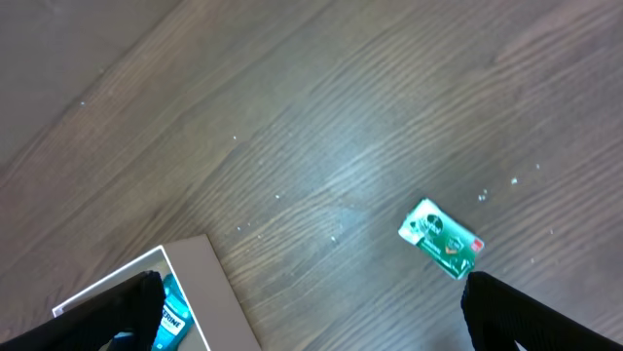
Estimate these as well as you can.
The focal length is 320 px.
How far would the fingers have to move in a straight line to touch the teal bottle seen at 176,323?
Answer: About 0.428 m straight-line.
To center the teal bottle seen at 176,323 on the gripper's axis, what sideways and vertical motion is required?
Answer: Move 0.187 m left and 0.301 m down.
